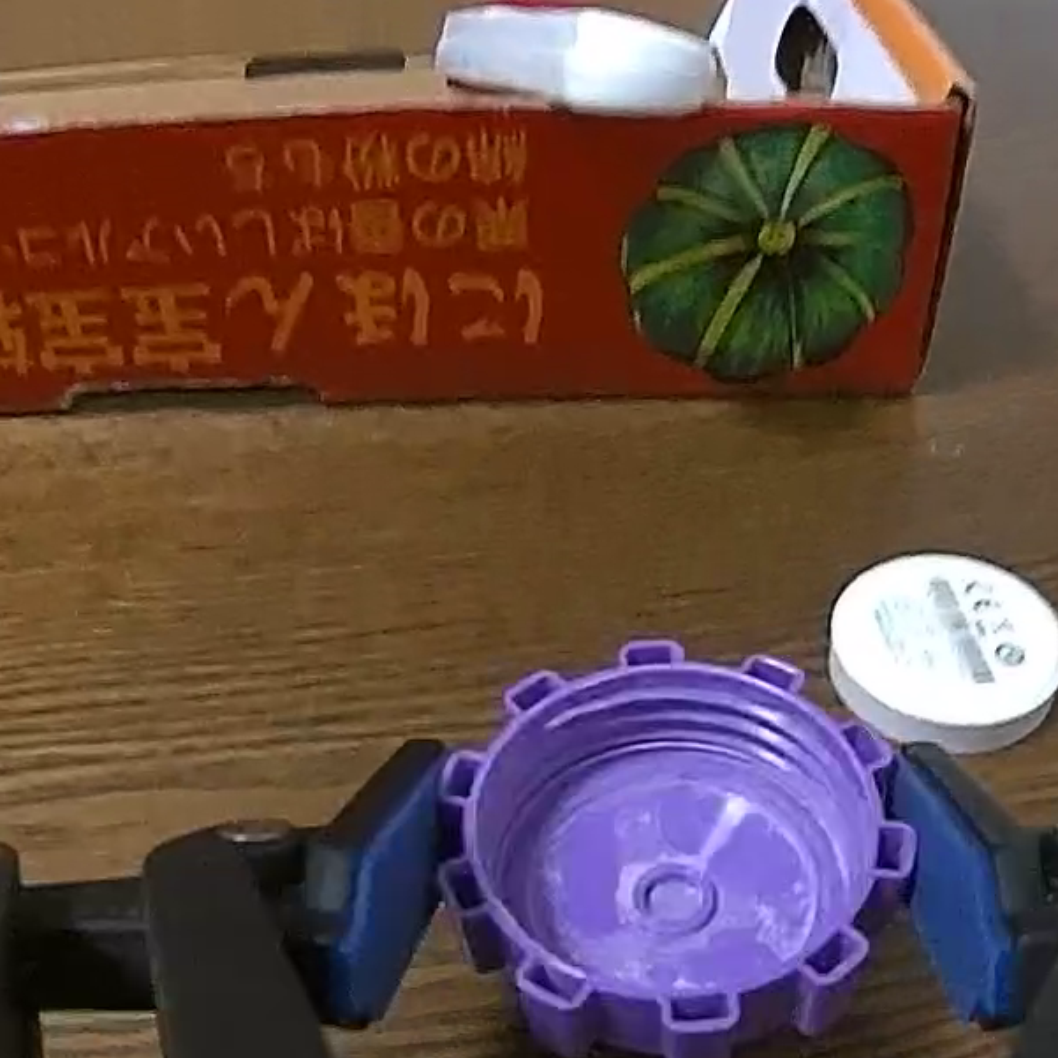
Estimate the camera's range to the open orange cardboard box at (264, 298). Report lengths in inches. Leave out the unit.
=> 10.2
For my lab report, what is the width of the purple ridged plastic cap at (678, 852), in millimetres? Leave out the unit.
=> 47
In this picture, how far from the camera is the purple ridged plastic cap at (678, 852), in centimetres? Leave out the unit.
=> 14.7
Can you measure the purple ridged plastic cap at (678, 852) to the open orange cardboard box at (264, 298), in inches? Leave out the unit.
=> 6.3
